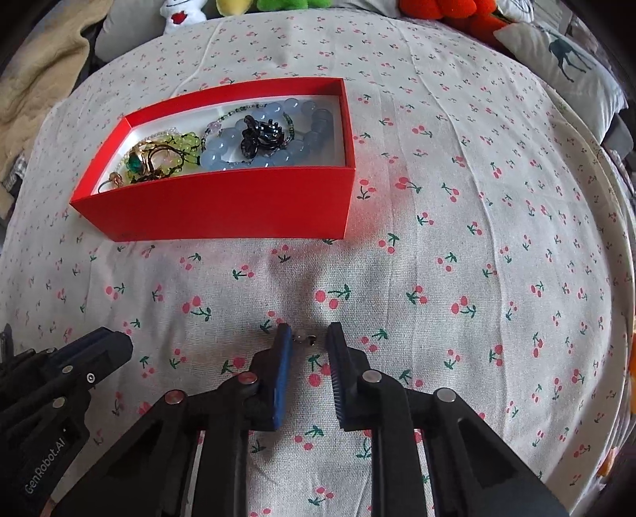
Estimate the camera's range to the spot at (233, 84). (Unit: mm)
Around 127 mm.
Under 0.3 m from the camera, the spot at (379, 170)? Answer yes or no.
Yes.
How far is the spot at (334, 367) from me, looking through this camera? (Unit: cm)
Around 8.7 cm.
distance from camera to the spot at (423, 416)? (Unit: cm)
Around 6.3 cm.
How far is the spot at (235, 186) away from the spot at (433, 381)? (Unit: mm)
Around 138 mm.
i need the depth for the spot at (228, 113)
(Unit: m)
Around 0.139 m.
